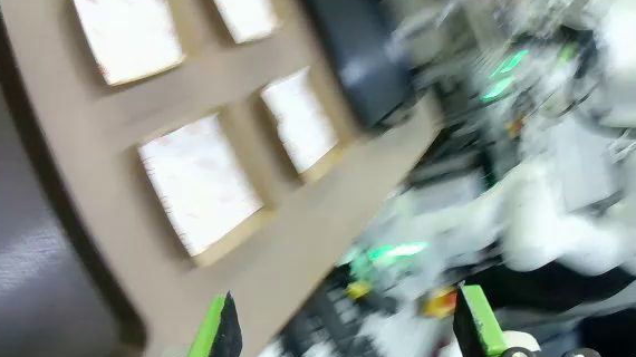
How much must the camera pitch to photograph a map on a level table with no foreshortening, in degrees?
50
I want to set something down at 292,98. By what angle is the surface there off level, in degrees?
3
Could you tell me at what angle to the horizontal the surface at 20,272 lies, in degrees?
1
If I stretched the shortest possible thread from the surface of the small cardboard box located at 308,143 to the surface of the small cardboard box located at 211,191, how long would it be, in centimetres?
5
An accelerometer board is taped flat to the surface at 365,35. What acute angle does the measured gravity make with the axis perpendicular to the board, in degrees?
0
